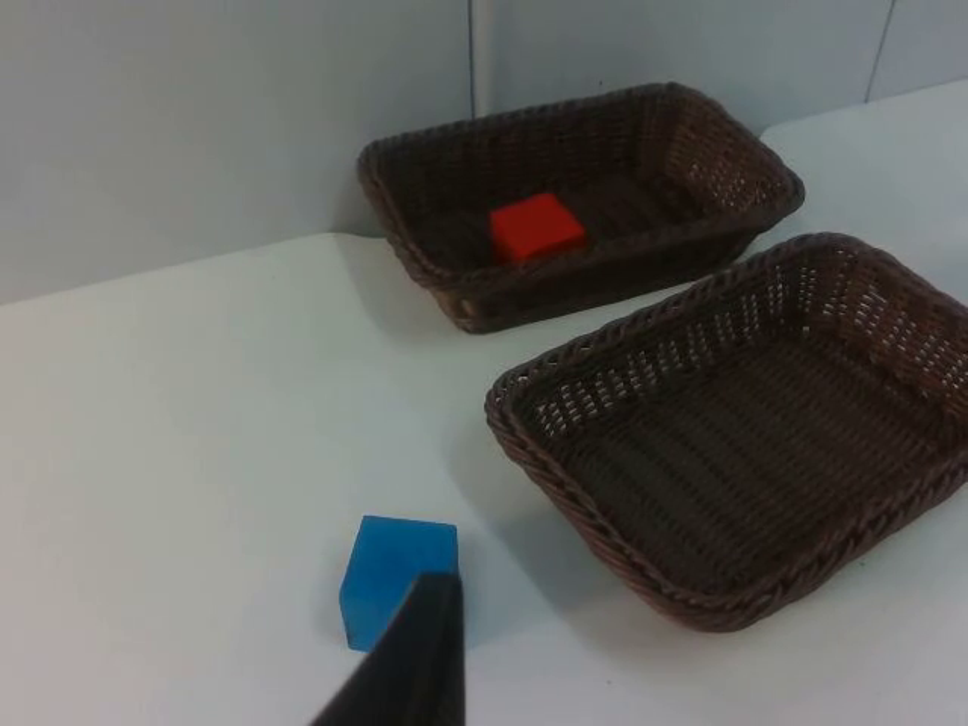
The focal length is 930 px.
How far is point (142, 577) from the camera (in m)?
0.51
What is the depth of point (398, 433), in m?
0.58
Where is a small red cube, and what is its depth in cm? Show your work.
Position in the image: (533, 227)
Edges: (493, 236), (573, 217)
Size in the image = √((573 - 493)² + (236 - 217)²) = 82 px
Real size ≈ 5.6 cm
Distance = focal length · real size / size in the image = 930 · 5.6 / 82 = 63.5 cm
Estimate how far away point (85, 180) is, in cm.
63.5
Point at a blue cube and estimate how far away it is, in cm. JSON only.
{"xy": [395, 551], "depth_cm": 45.4}
